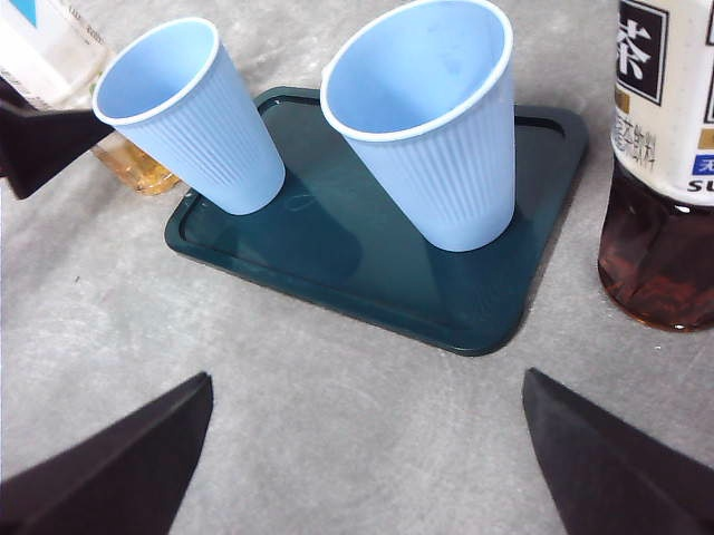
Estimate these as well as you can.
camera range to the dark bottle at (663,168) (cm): 14.4
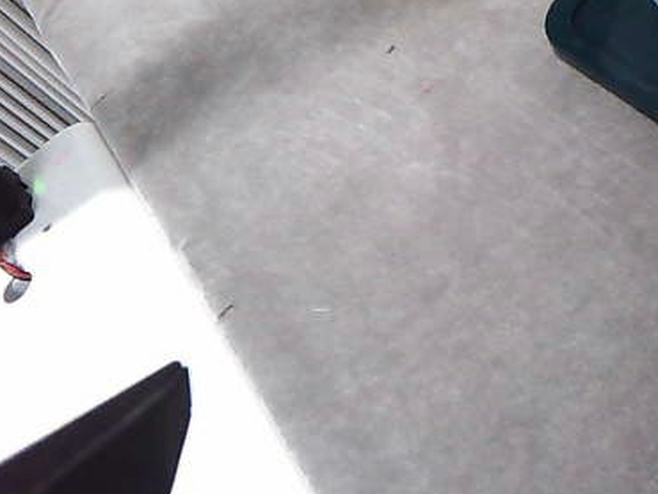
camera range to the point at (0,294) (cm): 47.6
